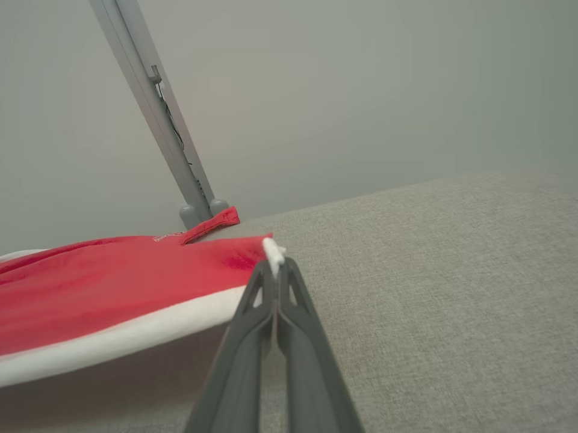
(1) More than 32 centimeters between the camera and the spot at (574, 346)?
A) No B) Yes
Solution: A
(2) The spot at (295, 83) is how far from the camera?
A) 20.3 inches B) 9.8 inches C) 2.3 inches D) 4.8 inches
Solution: A
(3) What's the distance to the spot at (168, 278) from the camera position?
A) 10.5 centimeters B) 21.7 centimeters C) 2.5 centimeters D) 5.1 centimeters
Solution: B
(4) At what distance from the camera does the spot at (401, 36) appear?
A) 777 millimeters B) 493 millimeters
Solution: B
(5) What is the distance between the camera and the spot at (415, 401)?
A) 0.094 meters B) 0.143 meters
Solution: B
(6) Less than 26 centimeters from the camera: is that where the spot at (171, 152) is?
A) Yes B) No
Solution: B
